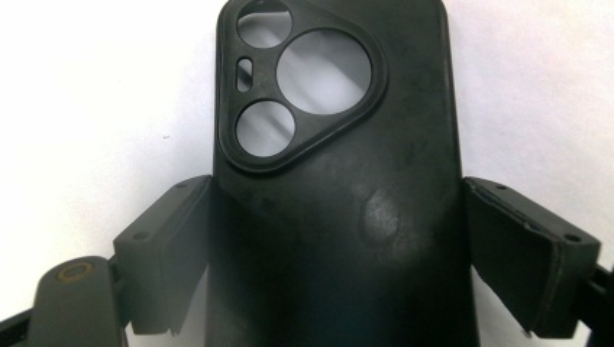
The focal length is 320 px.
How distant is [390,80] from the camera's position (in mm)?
86

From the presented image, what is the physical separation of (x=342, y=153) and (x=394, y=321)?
4.4 cm

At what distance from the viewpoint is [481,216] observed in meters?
0.08

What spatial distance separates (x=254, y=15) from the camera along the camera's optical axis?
10.0 cm

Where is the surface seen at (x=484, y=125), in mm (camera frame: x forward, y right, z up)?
(109, 62, 17)

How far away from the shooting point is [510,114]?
4.31 inches

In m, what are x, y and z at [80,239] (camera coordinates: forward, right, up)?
(0.108, -0.078, -0.023)

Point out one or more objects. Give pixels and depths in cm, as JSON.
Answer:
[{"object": "case", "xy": [333, 180], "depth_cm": 8.2}]

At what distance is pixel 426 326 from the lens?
0.08 meters

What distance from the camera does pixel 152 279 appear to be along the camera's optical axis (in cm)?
6.1

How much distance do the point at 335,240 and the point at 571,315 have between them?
0.164 feet

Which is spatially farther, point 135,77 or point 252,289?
point 135,77

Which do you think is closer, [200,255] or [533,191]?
[200,255]

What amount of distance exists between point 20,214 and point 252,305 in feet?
0.31

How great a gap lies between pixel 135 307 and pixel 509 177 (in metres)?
0.12

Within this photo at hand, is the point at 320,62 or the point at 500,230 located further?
the point at 320,62

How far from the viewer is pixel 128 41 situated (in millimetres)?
117

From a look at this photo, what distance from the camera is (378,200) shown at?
0.266 ft
